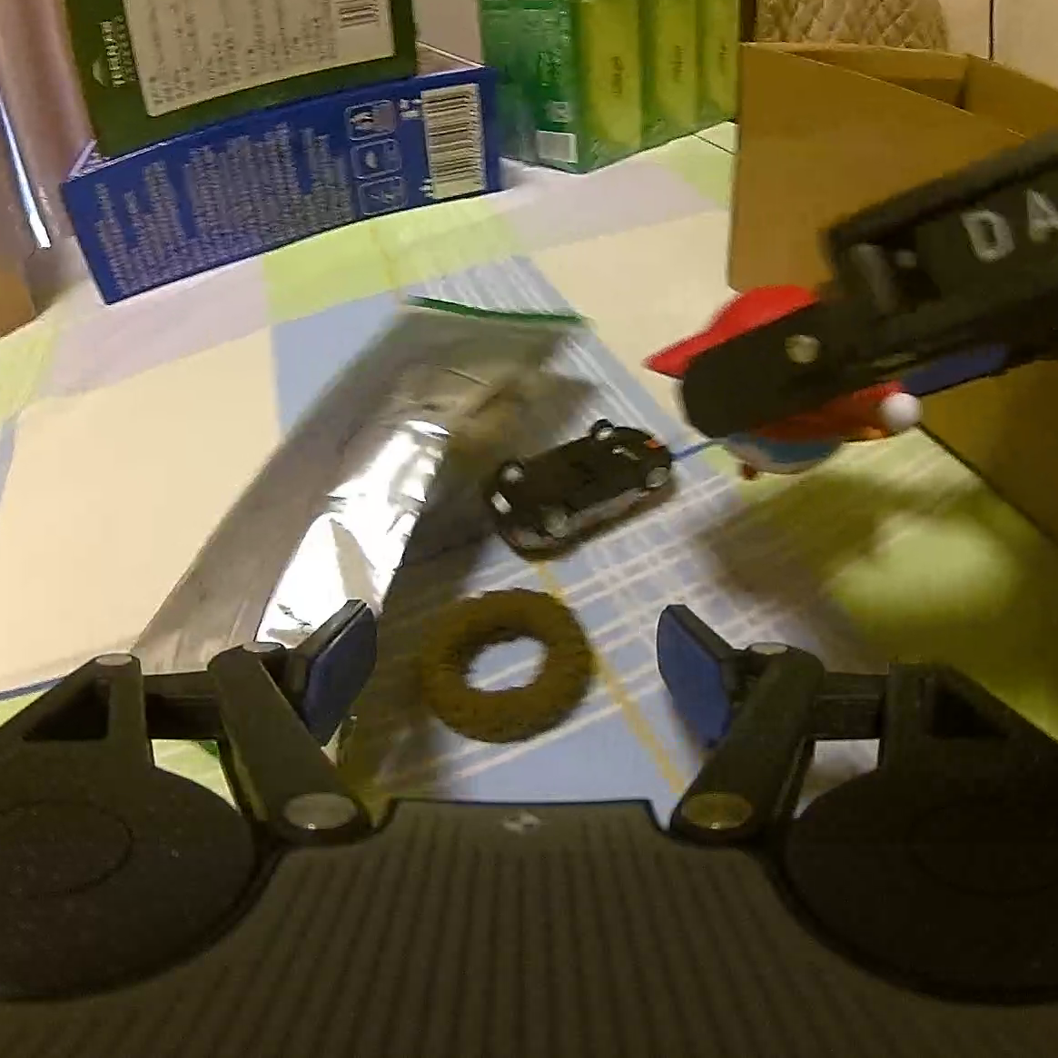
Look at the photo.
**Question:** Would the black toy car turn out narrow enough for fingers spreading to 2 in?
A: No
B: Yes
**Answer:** B

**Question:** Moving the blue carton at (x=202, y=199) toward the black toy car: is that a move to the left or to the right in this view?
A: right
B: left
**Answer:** A

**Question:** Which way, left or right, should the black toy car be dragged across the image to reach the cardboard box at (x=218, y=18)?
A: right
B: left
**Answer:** B

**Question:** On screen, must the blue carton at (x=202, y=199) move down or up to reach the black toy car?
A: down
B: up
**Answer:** A

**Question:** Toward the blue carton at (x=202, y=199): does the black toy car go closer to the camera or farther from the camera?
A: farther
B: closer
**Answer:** A

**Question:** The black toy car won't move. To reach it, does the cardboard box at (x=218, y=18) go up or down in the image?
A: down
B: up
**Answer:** A

